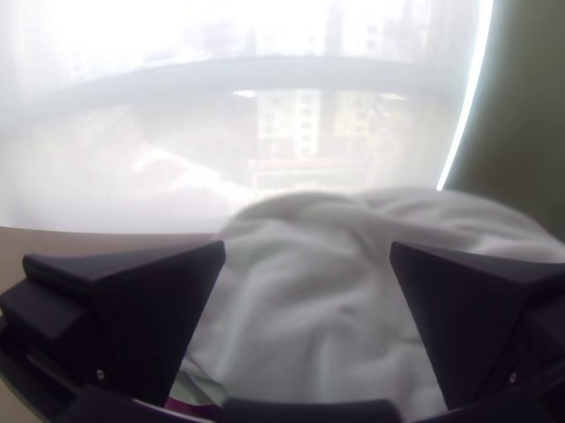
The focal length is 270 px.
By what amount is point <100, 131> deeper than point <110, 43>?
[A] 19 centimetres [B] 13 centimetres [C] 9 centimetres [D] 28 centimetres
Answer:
[B] 13 centimetres
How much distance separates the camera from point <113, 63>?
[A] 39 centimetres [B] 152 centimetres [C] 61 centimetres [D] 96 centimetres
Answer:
[A] 39 centimetres
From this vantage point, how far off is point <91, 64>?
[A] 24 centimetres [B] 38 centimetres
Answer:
[B] 38 centimetres
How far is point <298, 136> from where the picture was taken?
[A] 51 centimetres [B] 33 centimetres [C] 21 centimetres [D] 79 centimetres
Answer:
[A] 51 centimetres
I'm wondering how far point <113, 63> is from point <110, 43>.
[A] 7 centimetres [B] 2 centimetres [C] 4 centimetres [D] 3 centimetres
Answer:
[C] 4 centimetres
